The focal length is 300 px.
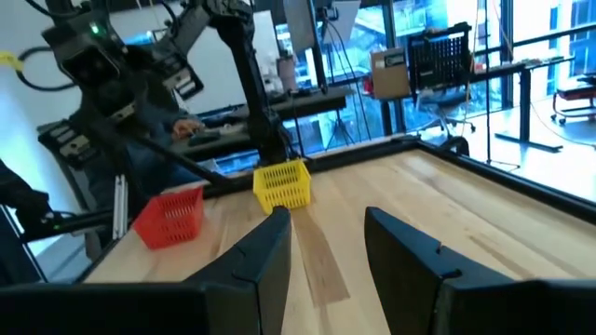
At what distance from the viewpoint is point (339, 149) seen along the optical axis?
0.885 m

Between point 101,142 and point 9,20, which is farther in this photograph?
point 9,20

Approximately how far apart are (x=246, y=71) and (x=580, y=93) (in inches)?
165.24

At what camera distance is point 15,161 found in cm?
216.4

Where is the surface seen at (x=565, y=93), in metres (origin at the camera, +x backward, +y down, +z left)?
(-3.377, -0.837, -2.948)

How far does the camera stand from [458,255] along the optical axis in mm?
70

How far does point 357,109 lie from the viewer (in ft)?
11.137

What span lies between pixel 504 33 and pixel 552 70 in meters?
0.712

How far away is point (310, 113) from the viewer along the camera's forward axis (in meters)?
1.164

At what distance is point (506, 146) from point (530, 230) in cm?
316.0

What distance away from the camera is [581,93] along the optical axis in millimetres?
3320

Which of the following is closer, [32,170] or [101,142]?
[101,142]

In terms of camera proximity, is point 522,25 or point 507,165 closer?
point 507,165

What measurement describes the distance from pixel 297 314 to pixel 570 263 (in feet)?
0.993

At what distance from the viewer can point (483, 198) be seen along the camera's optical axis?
0.490 meters

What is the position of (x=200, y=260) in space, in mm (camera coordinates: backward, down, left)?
(-489, 150, 168)

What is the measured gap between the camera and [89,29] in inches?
14.04
